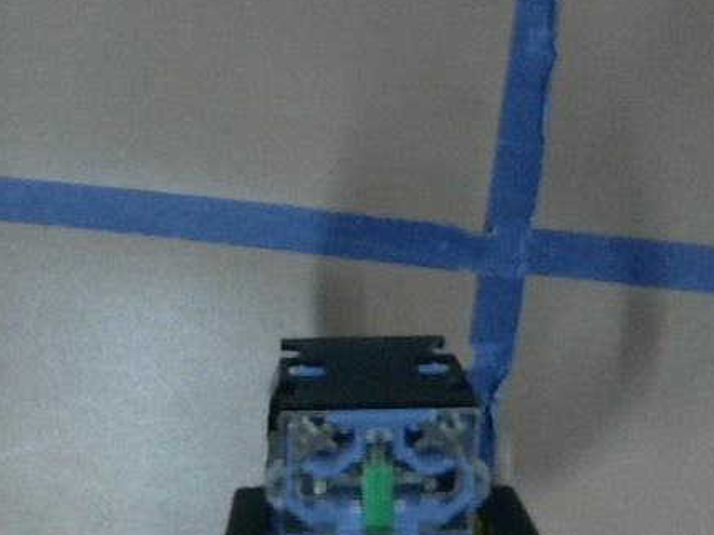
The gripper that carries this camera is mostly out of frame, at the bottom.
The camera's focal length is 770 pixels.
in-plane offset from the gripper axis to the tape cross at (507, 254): right by 0.028 metres; up by 0.058 metres
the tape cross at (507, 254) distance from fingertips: 0.065 metres
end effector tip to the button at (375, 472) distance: 0.032 metres
